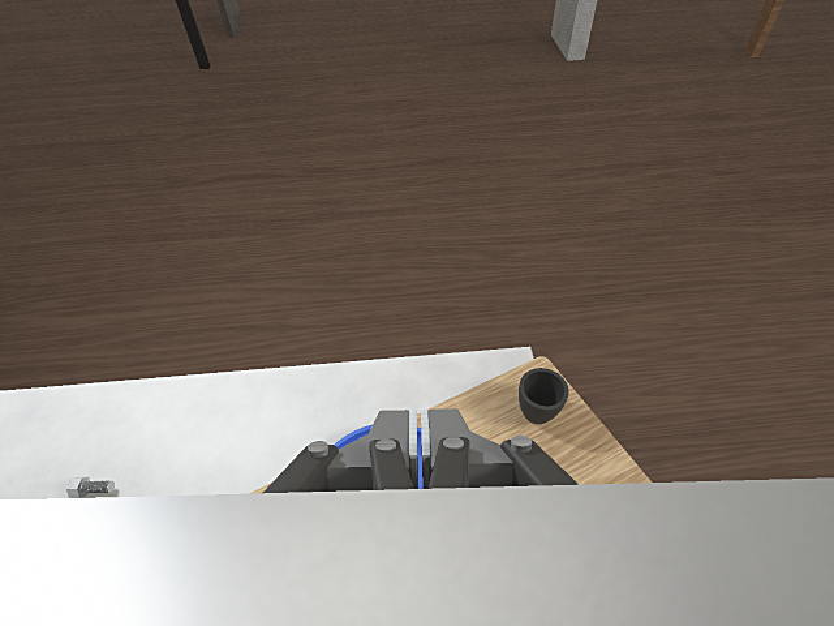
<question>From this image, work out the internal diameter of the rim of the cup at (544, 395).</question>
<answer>4.2 cm.</answer>
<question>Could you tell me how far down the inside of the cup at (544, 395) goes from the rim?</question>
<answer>4.6 cm.</answer>
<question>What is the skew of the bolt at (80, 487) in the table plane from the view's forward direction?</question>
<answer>88 deg.</answer>
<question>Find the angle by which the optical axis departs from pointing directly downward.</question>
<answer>40 deg.</answer>
